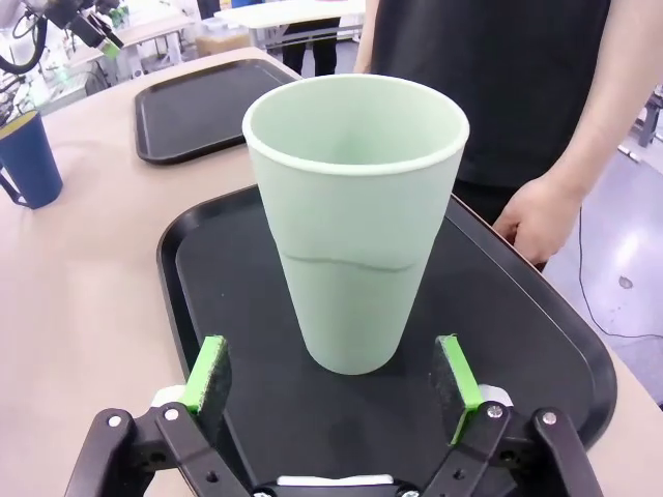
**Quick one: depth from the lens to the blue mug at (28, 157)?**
33.8 centimeters

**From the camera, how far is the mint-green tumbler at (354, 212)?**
12.3 centimeters

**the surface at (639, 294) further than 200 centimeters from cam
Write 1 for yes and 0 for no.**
0

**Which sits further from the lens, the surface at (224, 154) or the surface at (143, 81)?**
The surface at (143, 81)

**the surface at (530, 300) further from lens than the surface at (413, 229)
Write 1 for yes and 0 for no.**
1

